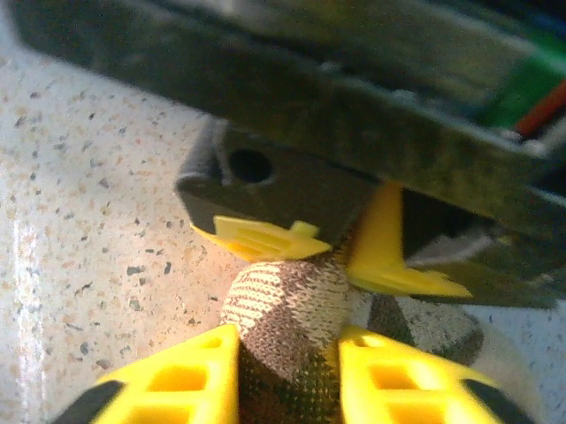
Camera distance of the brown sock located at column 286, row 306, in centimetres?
I'd estimate 8.1 cm.
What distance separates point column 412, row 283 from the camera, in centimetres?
The depth is 6.7 cm.
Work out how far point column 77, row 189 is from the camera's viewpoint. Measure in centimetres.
Roughly 11.6 cm.
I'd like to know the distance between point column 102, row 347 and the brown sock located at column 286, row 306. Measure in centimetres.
6.6 cm or so.
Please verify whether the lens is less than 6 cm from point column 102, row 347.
No.
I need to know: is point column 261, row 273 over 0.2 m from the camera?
No.
